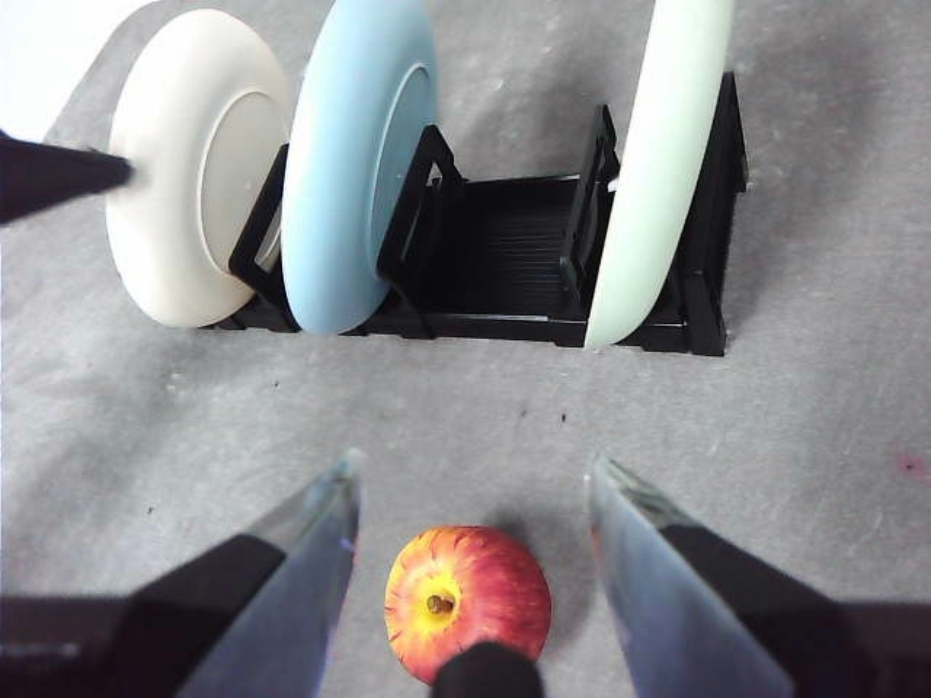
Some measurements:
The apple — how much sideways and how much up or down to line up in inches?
0.1 inches to the left and 4.8 inches down, then it's aligned.

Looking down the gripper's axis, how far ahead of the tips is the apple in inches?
3.9 inches.

